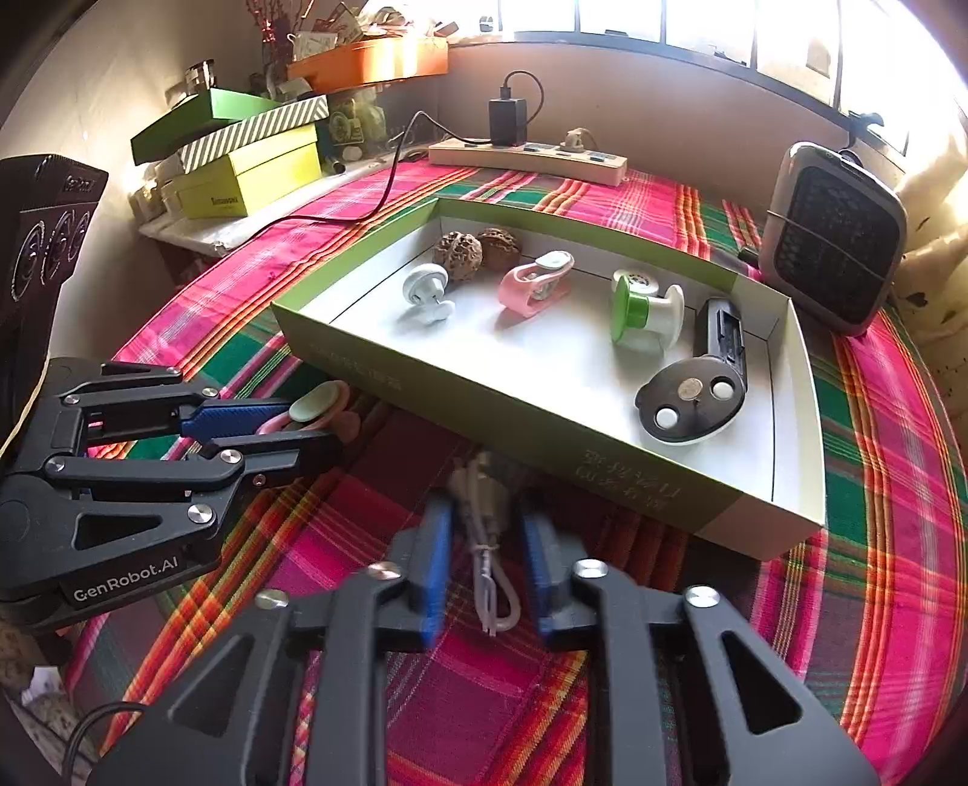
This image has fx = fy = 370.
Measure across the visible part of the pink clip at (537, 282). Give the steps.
Physical span ≈ 2.5 cm
Opposite edges: (527, 264), (550, 304)
Apparent span = sqrt((550 - 527)^2 + (304 - 264)^2) = 46 px
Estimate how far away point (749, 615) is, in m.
0.092
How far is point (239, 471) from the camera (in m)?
0.094
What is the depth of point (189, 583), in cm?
10.4
